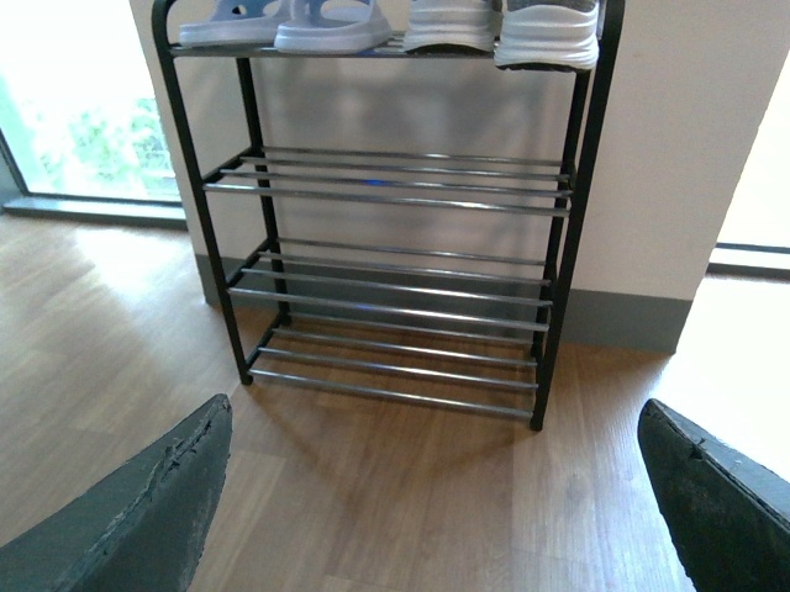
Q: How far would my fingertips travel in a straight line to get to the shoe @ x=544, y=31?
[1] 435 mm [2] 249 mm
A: [1]
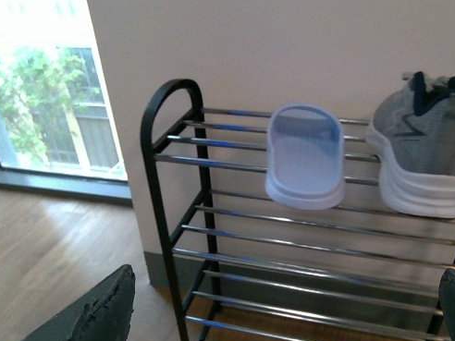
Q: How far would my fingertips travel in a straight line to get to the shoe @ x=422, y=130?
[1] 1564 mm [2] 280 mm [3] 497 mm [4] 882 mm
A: [2]
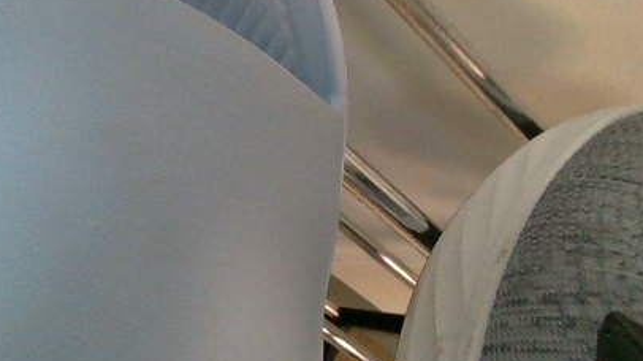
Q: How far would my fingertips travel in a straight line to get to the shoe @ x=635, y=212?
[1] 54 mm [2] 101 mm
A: [2]
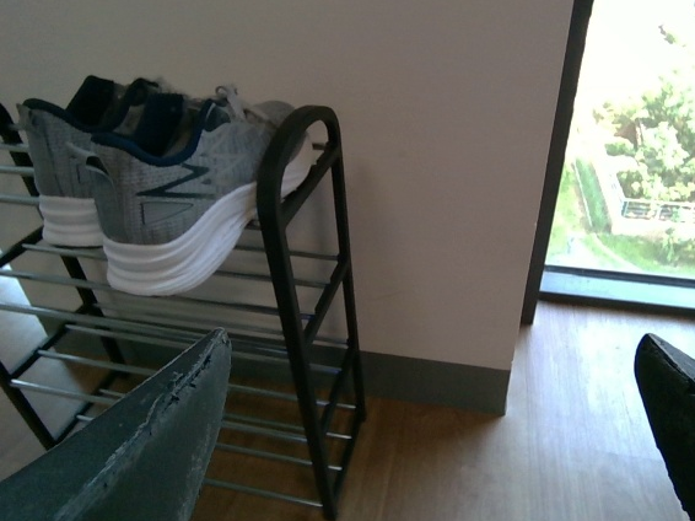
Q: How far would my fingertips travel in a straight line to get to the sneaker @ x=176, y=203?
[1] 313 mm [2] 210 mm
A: [1]
